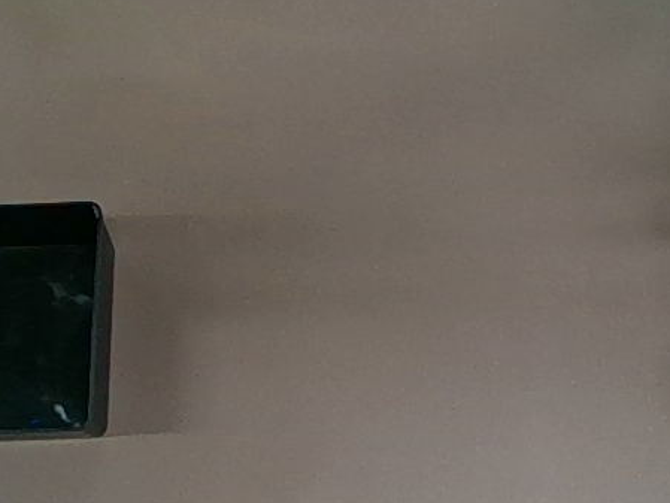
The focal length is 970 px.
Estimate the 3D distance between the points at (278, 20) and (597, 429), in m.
0.623
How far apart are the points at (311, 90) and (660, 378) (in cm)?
52.7
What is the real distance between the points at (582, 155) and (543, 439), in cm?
34.4
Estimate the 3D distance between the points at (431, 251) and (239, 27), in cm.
37.5
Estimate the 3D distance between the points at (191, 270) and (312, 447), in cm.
24.4
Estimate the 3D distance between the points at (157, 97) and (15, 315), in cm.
31.2
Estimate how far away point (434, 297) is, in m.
1.103
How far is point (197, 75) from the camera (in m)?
1.194
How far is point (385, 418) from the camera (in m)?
1.059
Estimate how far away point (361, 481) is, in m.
1.034
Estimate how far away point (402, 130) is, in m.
1.169
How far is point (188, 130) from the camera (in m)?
1.170
